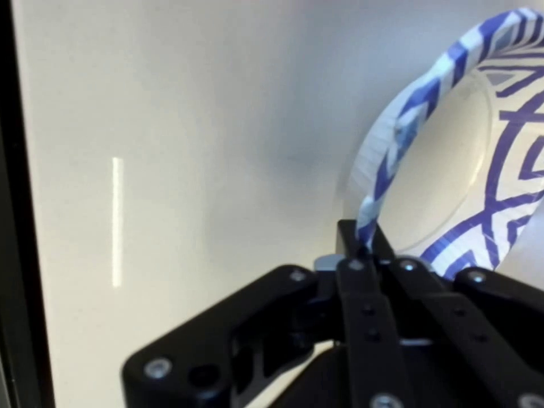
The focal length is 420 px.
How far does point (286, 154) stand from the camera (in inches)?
6.98

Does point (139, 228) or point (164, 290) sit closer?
point (139, 228)

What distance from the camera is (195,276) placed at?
0.189 metres

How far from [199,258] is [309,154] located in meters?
0.067

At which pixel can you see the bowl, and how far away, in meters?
[525, 141], 0.193 meters

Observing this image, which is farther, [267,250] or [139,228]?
[267,250]

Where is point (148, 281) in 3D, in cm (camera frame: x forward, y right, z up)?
(17.8, -5.2, -3.3)

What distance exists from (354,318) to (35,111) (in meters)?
0.108

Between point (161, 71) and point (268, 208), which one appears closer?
point (161, 71)

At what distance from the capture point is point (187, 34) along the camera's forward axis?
13.3cm

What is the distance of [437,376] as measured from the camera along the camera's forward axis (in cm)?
8.5

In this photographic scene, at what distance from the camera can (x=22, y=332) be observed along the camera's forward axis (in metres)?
0.210

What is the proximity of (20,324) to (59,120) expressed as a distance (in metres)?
0.129

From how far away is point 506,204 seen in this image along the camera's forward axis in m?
0.208

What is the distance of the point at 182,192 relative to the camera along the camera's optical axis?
0.163 m

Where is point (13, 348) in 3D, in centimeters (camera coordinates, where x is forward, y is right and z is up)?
(21.3, -13.1, -7.3)

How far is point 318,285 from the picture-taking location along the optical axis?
124 mm

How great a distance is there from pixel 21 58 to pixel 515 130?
7.80 inches
